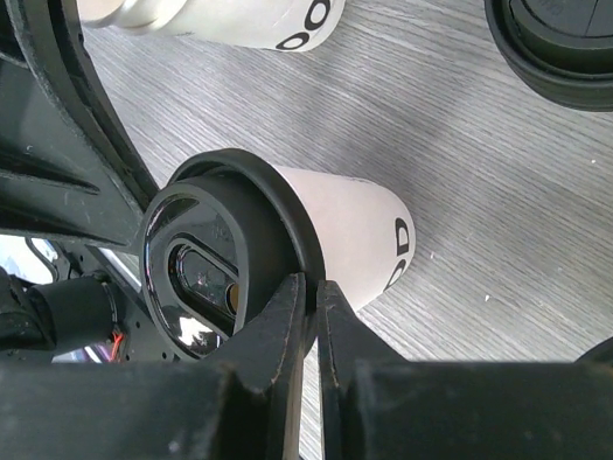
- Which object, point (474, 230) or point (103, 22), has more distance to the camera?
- Point (474, 230).
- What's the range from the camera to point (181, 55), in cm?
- Maybe 33.8 cm.
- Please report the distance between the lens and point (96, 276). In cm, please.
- I'd say 42.4 cm.
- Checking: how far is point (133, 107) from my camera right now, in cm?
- It's 38.1 cm away.
